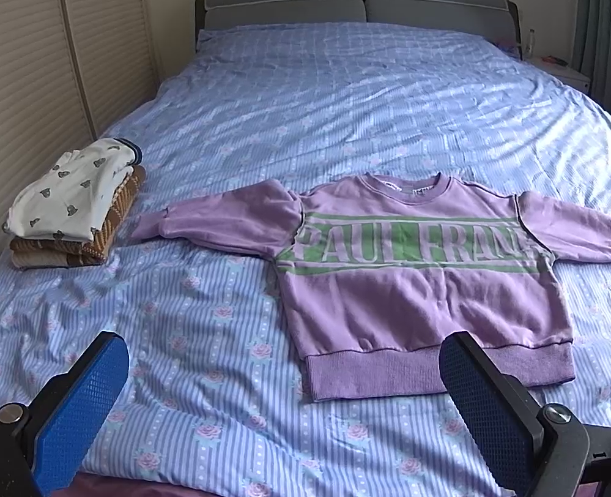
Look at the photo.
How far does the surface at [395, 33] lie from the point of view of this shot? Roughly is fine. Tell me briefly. In this image, the depth of the surface at [395, 33] is roughly 60 inches.
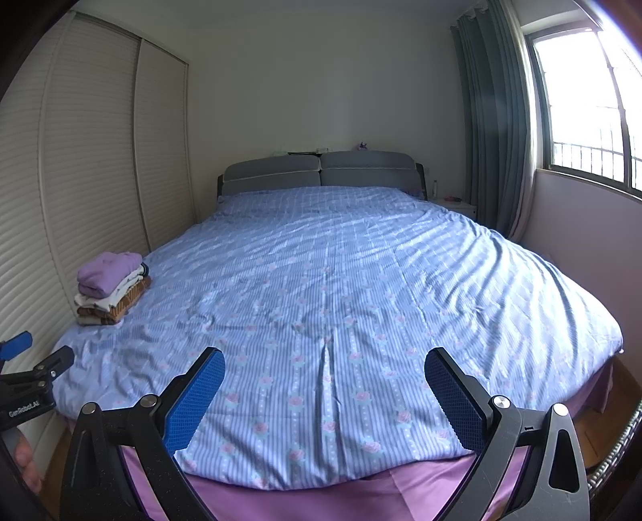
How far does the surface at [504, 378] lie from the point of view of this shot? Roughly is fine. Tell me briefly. In this image, the depth of the surface at [504, 378] is roughly 13 inches.
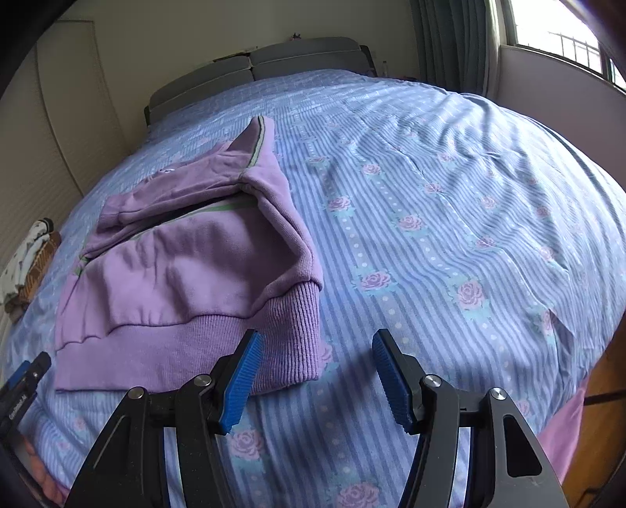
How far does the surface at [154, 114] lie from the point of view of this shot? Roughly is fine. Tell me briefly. In this image, the depth of the surface at [154, 114] is roughly 51 inches.
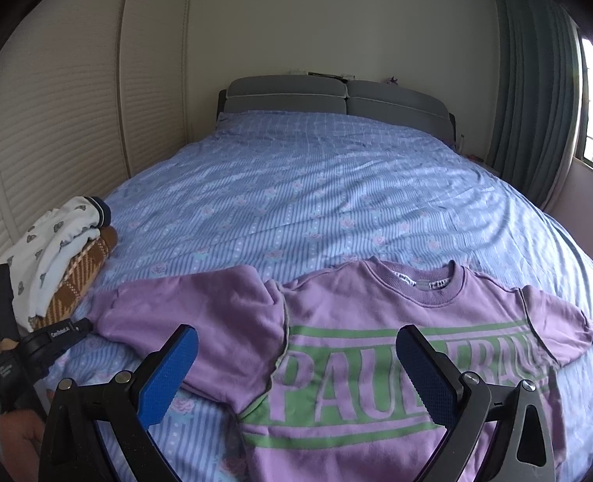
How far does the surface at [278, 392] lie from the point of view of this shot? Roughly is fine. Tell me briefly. In this image, the depth of the surface at [278, 392] is roughly 7 inches.
